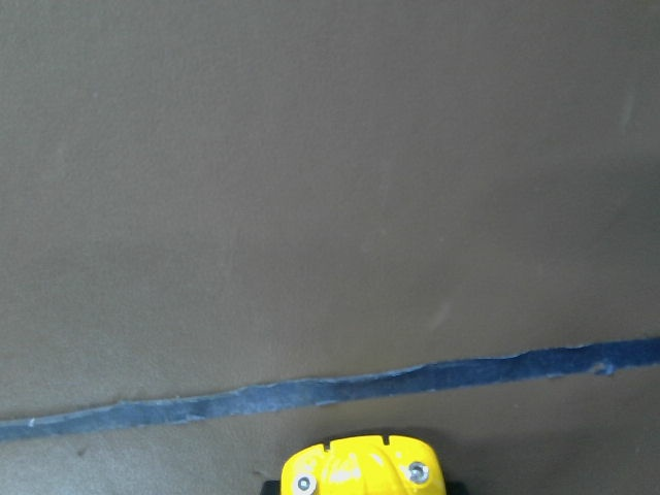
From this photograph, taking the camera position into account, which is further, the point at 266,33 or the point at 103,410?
the point at 103,410

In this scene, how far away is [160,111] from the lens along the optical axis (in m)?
0.117

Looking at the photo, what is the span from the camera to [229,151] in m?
0.120

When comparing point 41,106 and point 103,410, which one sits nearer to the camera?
point 41,106

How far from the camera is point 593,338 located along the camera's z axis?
139 millimetres

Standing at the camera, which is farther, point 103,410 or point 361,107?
point 103,410

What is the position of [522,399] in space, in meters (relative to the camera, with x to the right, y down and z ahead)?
(0.058, 0.045, 0.145)

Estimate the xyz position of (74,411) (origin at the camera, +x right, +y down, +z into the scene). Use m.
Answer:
(-0.076, 0.048, 0.143)

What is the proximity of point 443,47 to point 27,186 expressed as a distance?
0.109 meters

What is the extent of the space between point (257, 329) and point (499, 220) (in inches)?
2.87

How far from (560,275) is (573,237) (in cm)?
1.1

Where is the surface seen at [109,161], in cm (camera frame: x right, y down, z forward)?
(-5.5, -2.2, 12.0)

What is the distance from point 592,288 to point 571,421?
1.76 inches

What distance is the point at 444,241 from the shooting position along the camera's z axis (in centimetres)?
12.9

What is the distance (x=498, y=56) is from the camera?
115 millimetres

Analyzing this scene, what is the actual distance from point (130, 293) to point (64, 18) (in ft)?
0.227

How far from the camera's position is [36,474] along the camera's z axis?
150mm

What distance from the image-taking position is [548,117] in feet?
0.392

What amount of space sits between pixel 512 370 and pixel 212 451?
0.309 ft

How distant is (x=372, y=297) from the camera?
0.439 ft

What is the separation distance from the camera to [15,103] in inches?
4.54
